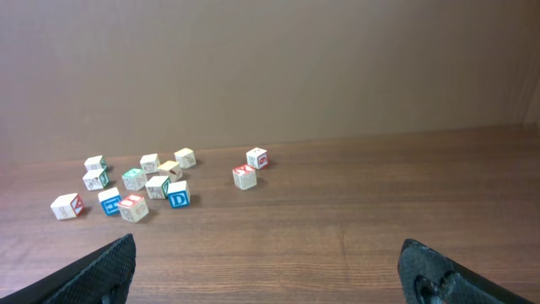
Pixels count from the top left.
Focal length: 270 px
the blue-marked cube located at 179,190 width estimate - 34 mm
distance between the blue-marked cube located at 179,190 and the wooden cube located at 66,206 - 188 mm
the pale block located at 245,174 est. width - 39 mm
